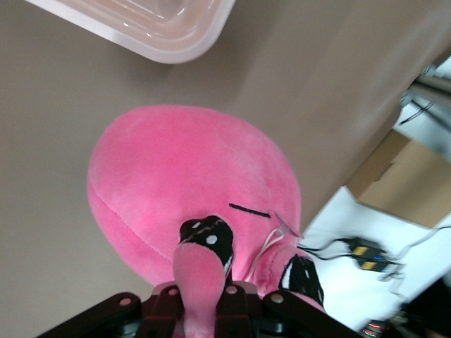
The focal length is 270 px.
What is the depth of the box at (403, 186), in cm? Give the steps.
Physical size ≈ 16.8 cm
Edge pixels: (390, 213), (425, 146)
Size in pixels = √((425 − 390)² + (213 − 146)²) = 76 px
Distance from the camera = focal length × physical size ÷ size in pixels = 270 × 16.8 ÷ 76 = 59.7 cm
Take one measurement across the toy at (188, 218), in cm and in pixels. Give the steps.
Physical size ≈ 14.5 cm
Edge pixels: (108, 238), (299, 192)
Size in pixels = √((299 − 108)² + (238 − 192)²) = 196 px
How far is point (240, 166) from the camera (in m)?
0.19
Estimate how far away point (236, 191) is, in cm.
18.3
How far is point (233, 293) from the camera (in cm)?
11.5
